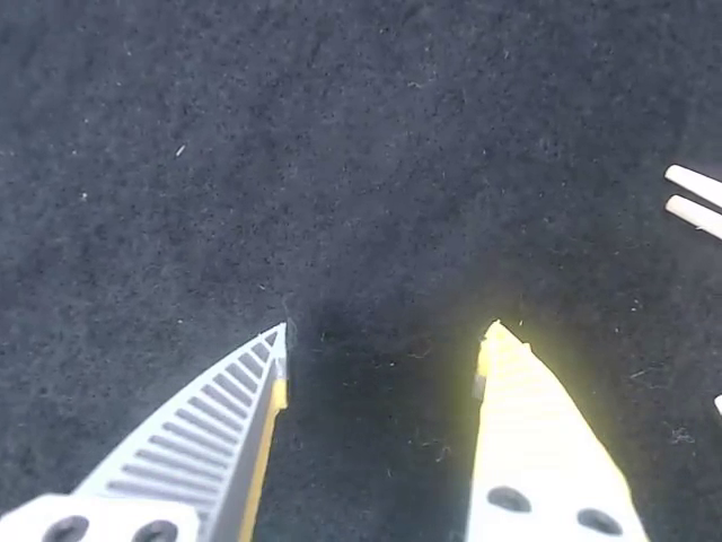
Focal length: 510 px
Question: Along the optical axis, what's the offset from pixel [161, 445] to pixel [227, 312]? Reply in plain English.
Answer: Measured from the camera, pixel [227, 312] sits behind pixel [161, 445] by 2.0 inches.

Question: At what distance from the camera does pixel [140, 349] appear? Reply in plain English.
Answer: From the lens, pixel [140, 349] is about 5.2 inches away.

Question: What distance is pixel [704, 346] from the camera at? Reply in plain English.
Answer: The range from the camera to pixel [704, 346] is 5.5 inches.

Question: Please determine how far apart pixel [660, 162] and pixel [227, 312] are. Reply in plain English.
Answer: From pixel [660, 162] to pixel [227, 312] it is 4.7 inches.

